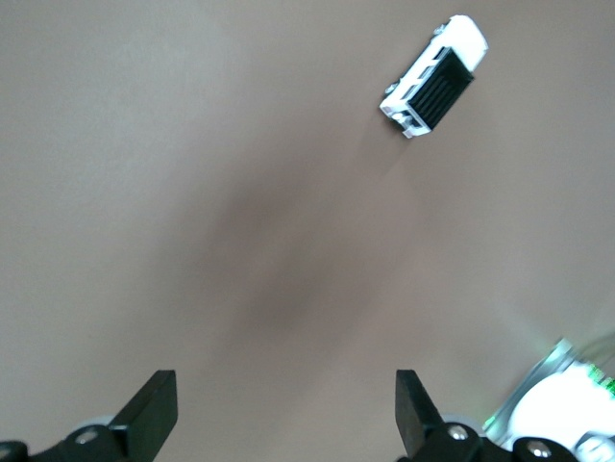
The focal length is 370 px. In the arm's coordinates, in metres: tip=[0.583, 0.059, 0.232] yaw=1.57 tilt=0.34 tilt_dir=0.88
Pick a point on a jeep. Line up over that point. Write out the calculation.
Jeep: pixel (433, 80)
Spot straight below the gripper: (239, 230)
Gap right in the picture ≈ 0.183 m
Gap up in the picture ≈ 0.141 m
Picture right, in the arm's axes = (cos(yaw), sin(yaw)) = (cos(1.57), sin(1.57)) = (0.001, 1.000)
Picture up, in the arm's axes = (-sin(yaw), cos(yaw)) = (-1.000, 0.001)
Move = gap right × picture right + gap up × picture up = 0.183 × (0.001, 1.000) + 0.141 × (-1.000, 0.001) = (-0.141, 0.183) m
Target = tip + move = (0.583, 0.059) + (-0.141, 0.183) = (0.442, 0.242) m
Length of the move = √((-0.141)² + 0.183²) = 0.231 m
Lined up before the move (within 0.02 m)? 0.231 ≥ 0.02, so no
